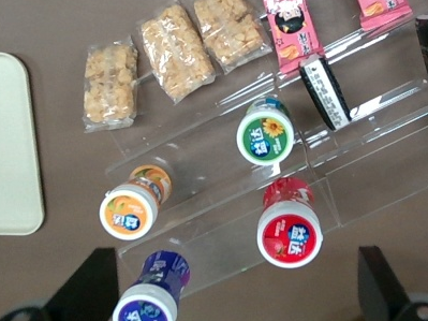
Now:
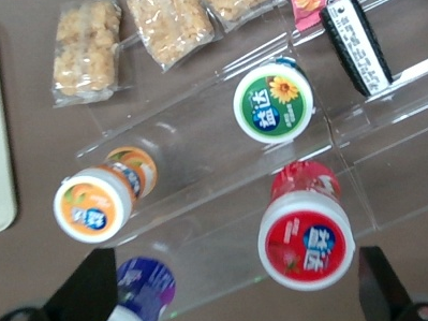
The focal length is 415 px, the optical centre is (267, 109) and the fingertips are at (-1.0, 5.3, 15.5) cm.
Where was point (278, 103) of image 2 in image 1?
[269, 137]
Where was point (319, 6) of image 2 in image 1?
[298, 56]
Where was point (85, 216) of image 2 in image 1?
[123, 220]
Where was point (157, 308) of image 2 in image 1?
[179, 287]
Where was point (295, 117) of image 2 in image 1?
[281, 147]
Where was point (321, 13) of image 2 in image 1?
[299, 66]
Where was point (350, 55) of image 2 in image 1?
[320, 100]
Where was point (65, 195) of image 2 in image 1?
[108, 205]
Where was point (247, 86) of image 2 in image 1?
[246, 125]
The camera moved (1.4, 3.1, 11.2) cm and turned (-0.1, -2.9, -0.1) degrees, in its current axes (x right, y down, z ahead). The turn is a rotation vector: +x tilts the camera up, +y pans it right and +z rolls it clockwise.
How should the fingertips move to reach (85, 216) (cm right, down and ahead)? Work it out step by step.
Match in image 1: (123, 220)
Lens distortion: small
Without the rotation = (123, 220) rotated by (0.1, 2.9, 0.1) degrees = (146, 217)
Shift in x = 146 - 85 = 61 px
Pixels from centre = 146 - 267 = -121 px
Depth = (focal length * move right - pixels from centre * move ahead) / shift = (415 * 1.4 - (-121) * 11.2) / 61 = (581 - (-1355.2)) / 61 = 1936.2 / 61 = 31.7 cm
Right of the camera ≈ -14.1 cm
Down from the camera ≈ 8.3 cm
From the fingertips = (right, down, depth) - fingertips = (-14.1, 8.3, 31.7) - (-1.0, 5.3, 15.5) = (-13.1, 3.0, 16.2) cm
Would the fingertips close on that exact spot? no
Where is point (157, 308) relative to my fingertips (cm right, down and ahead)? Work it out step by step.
Match in image 1: (179, 287)
Lens distortion: small
Without the rotation = (179, 287) rotated by (0.1, 2.9, 0.1) degrees = (200, 284)
Shift in x = 200 - 157 = 43 px
Pixels from centre = 200 - 267 = -67 px
Depth = (focal length * move right - pixels from centre * move ahead) / shift = (415 * 1.4 - (-67) * 11.2) / 43 = (581 - (-750.4)) / 43 = 1331.4 / 43 = 31.0 cm
Right of the camera ≈ -8.3 cm
Down from the camera ≈ 15.0 cm
From the fingertips = (right, down, depth) - fingertips = (-8.3, 15.0, 31.0) - (-1.0, 5.3, 15.5) = (-7.3, 9.7, 15.5) cm
Would the fingertips close on that exact spot? no
